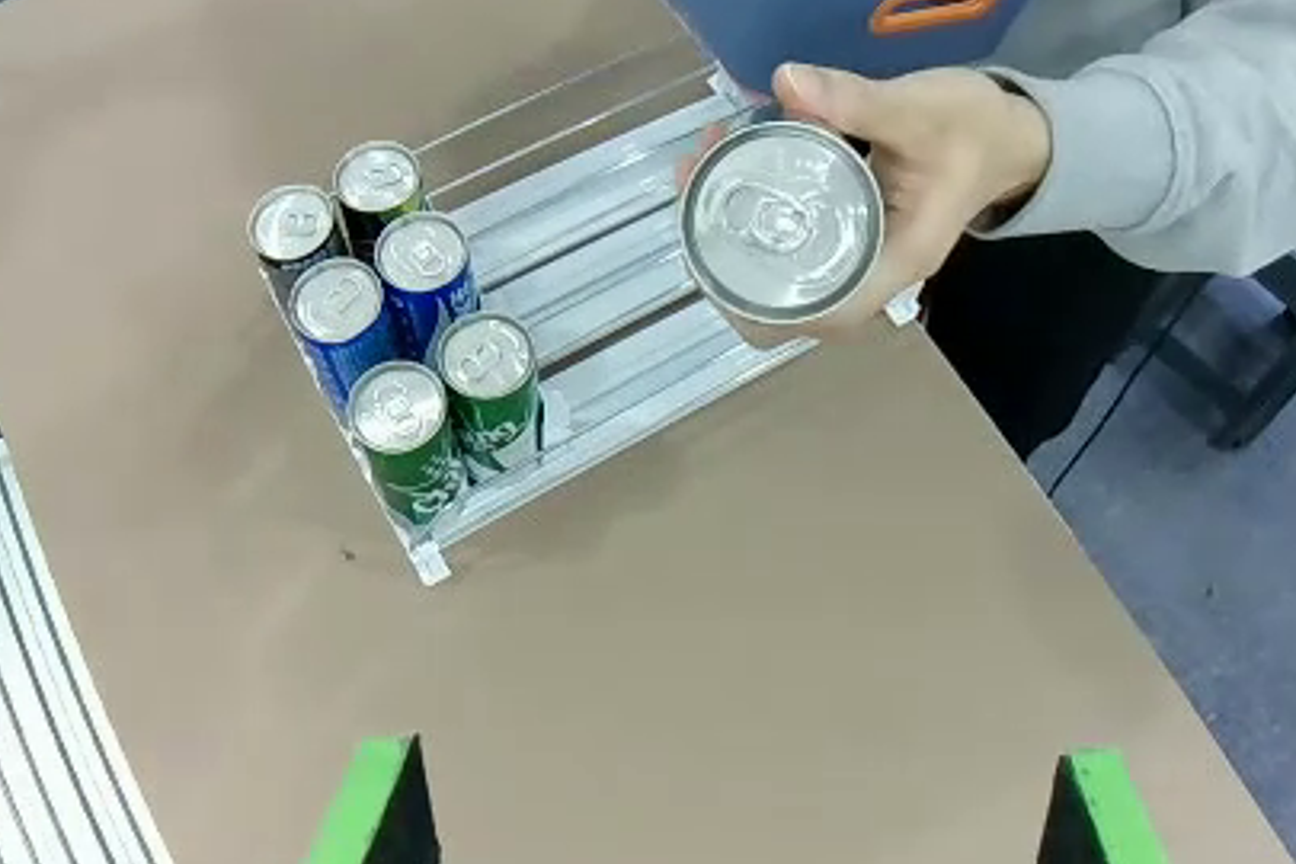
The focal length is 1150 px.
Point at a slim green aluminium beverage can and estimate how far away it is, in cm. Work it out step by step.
Pixel: (404, 436)
Edges: (366, 455), (453, 433)
Apparent size = √((453 - 366)² + (455 - 433)²) = 90 px
True size ≈ 4.6 cm
Distance from the camera = focal length · true size / apparent size = 1150 · 4.6 / 90 = 58.8 cm
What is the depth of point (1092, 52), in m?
0.668
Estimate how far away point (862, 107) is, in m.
0.434
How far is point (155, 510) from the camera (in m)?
0.684
